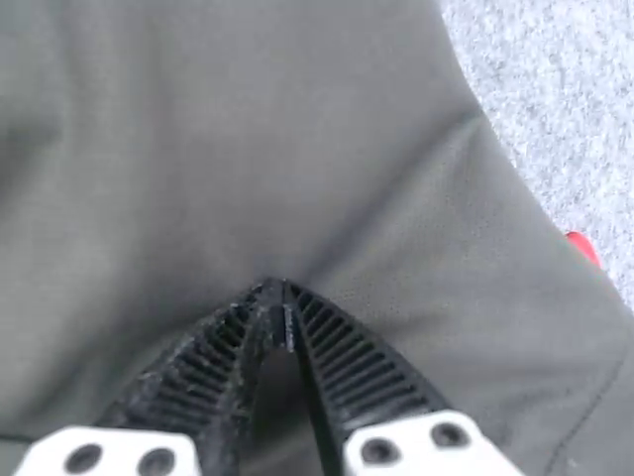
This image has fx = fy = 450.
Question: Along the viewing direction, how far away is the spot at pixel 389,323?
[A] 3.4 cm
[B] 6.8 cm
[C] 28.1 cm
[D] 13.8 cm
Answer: D

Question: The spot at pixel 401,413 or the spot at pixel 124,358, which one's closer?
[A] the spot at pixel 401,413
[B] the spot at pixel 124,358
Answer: A

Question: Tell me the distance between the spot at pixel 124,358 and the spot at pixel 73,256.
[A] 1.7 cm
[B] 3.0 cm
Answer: B

